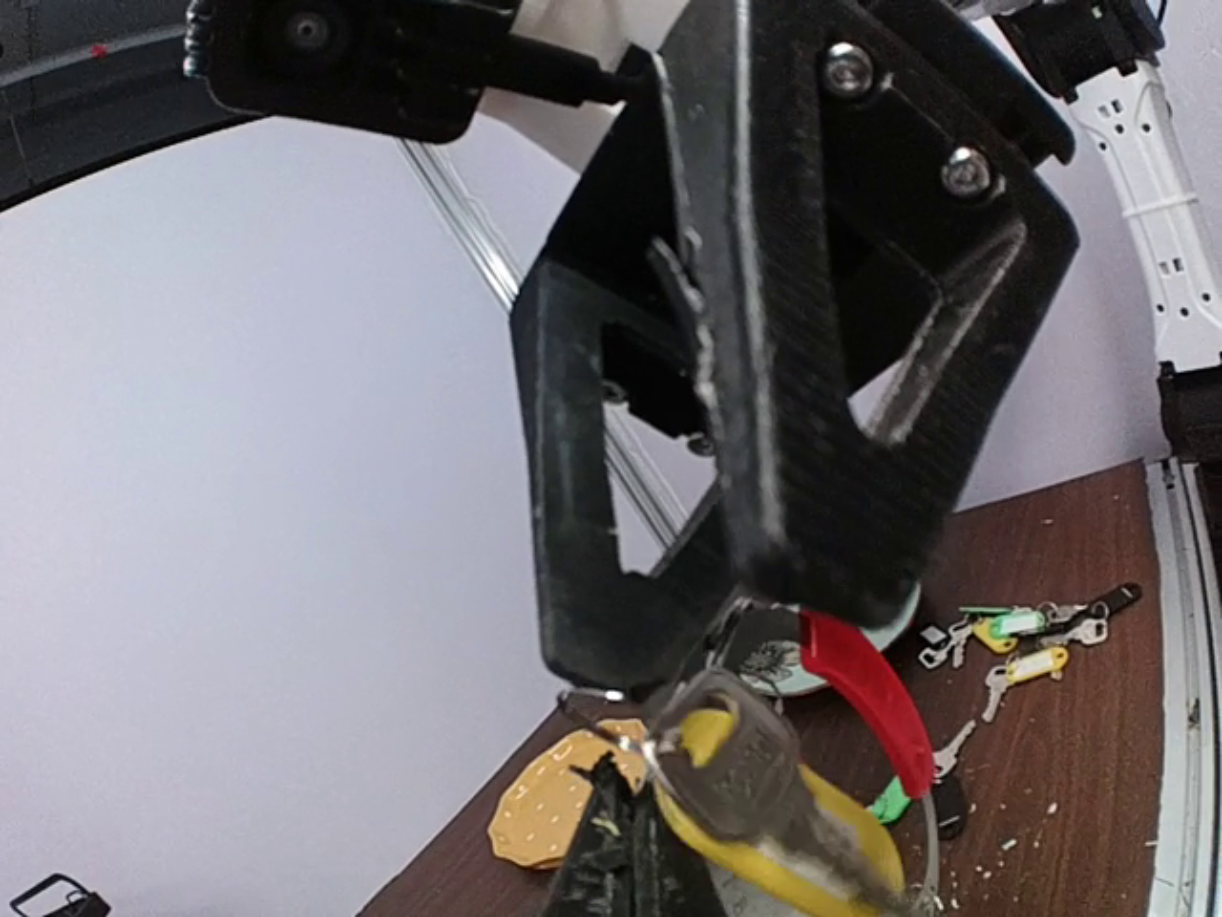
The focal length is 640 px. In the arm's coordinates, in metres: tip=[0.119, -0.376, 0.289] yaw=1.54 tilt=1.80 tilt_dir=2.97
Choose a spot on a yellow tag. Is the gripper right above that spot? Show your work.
Yellow tag: pixel (825, 883)
Where the gripper would land: (635, 806)
Error right in the image: about 0.022 m
Error up in the image: about -0.017 m
Image right, in the arm's axes = (cos(yaw), sin(yaw)) = (cos(1.54), sin(1.54)) = (0.031, 1.000)
Image up, in the arm's axes = (-sin(yaw), cos(yaw)) = (-1.000, 0.031)
Move = error right * image right + error up * image up = 0.022 * (0.031, 1.000) + (-0.017) * (-1.000, 0.031) = (0.018, 0.021) m
Goal = tip + move = (0.119, -0.376) + (0.018, 0.021) = (0.137, -0.355) m
Distance to move = sqrt(0.018^2 + 0.021^2) = 0.028 m
Lined up (within 0.02 m)? 0.028 >= 0.02, so no
